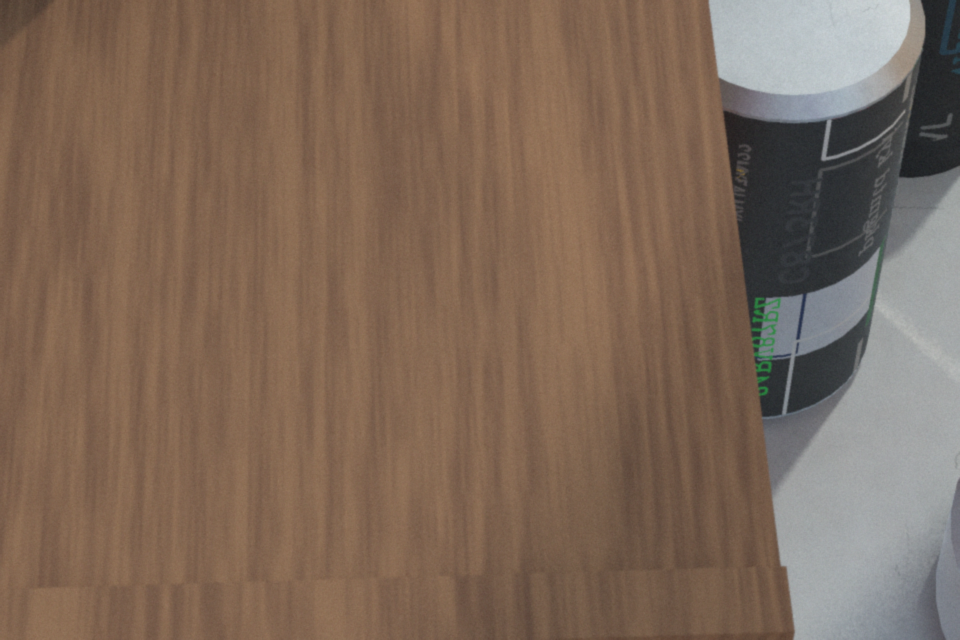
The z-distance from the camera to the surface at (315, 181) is thirteen inches.
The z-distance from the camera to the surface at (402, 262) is thirteen inches.
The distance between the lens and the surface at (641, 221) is thirteen inches.
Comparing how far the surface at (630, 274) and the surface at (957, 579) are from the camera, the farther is the surface at (957, 579).
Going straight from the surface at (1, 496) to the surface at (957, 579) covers sixteen inches.
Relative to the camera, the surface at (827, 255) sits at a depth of twenty-seven inches.
